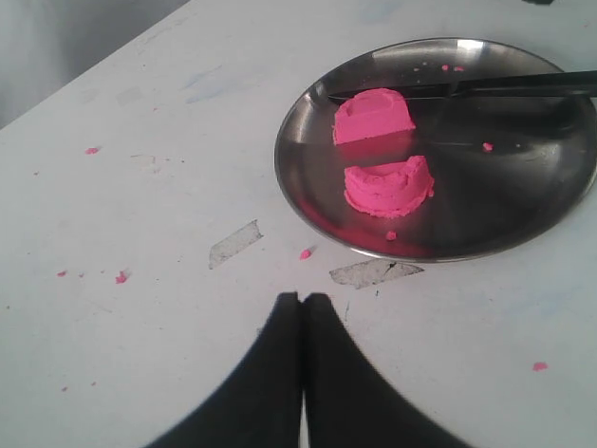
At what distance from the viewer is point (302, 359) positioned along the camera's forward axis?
91mm

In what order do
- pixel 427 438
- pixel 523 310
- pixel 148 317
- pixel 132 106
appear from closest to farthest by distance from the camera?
pixel 427 438 → pixel 523 310 → pixel 148 317 → pixel 132 106

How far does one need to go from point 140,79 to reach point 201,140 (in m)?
0.167

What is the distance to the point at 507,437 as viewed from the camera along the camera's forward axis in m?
0.258

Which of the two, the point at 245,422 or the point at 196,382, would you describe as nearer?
the point at 245,422

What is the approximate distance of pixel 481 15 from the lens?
1.649 feet

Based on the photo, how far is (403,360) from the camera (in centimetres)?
29.7

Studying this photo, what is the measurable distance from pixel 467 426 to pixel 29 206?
0.442 m

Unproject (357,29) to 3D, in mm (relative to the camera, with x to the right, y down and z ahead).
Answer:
(69, -227, 540)

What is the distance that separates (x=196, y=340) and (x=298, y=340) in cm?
26.6

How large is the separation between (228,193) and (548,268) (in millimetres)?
262

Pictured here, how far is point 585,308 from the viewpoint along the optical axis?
290 millimetres

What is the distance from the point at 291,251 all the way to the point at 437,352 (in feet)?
0.431

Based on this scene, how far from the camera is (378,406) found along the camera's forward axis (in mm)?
71

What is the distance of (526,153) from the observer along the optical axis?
367 millimetres

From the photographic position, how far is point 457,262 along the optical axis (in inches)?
12.99

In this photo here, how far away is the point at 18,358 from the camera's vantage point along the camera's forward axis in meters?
0.366

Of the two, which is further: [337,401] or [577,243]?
[577,243]

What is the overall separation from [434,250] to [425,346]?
0.071 metres

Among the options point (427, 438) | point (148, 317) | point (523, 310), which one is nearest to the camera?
point (427, 438)

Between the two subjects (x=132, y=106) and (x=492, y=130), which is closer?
(x=492, y=130)

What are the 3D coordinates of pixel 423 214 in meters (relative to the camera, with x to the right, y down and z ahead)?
(0.095, -0.008, 0.356)

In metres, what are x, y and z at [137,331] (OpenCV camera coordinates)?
(-0.121, 0.081, 0.358)
